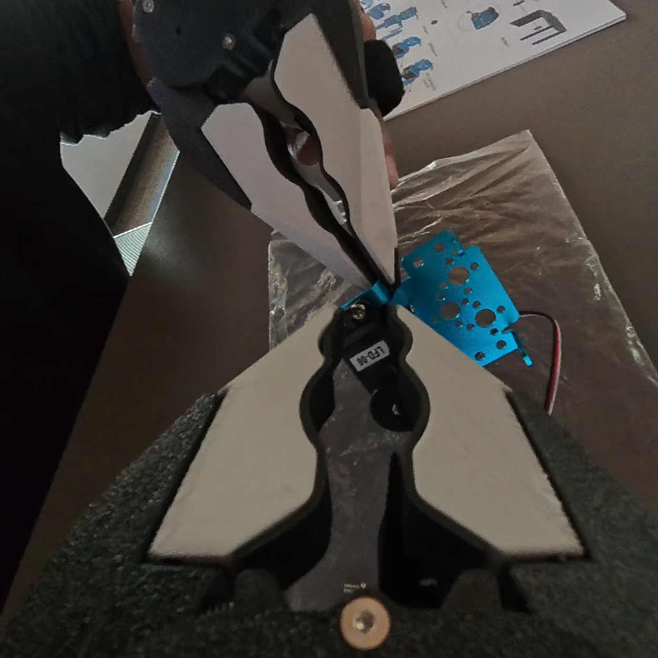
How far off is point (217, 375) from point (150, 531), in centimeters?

Close to 18.8 cm.

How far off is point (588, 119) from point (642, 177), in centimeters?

Close to 5.8 cm.

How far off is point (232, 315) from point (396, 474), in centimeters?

Close to 14.8 cm.

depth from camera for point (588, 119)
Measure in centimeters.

The camera is 24.2 cm from point (588, 119).

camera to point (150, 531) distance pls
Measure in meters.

Around 0.067 m.

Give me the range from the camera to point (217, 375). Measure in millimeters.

Somewhere near 252 mm.

